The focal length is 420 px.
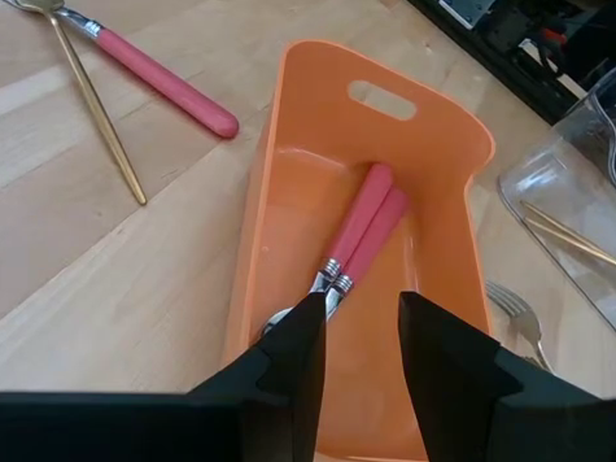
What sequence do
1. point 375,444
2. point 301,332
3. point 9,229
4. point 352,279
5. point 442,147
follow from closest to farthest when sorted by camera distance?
point 301,332 → point 9,229 → point 375,444 → point 352,279 → point 442,147

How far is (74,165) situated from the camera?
0.716 feet

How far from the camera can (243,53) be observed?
319 mm

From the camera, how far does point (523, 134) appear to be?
45.9 centimetres

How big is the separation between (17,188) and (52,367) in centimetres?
8.7

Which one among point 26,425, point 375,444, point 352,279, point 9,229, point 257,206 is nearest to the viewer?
point 26,425

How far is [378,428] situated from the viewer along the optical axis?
0.216m

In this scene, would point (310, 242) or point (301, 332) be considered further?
point (310, 242)

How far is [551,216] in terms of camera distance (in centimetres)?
39.1

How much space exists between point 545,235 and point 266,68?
284 millimetres

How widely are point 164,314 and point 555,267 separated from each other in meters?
0.330

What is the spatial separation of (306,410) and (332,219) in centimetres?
20.7

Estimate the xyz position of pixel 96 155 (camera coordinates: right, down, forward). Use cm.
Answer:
(-11.2, -4.0, 22.6)

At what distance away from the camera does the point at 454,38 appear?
1.624 ft

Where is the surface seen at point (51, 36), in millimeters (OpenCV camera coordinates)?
(-151, -114, 251)

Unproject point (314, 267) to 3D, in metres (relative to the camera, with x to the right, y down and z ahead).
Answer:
(0.004, 0.022, 0.248)

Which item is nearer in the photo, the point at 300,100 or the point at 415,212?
the point at 300,100

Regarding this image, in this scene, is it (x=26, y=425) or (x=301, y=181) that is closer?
(x=26, y=425)

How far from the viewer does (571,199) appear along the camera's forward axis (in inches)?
17.05

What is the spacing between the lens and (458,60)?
1.566 ft

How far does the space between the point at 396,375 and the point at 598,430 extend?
0.208 metres

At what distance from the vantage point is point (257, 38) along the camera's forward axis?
337 millimetres

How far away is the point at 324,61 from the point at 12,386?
0.685 feet
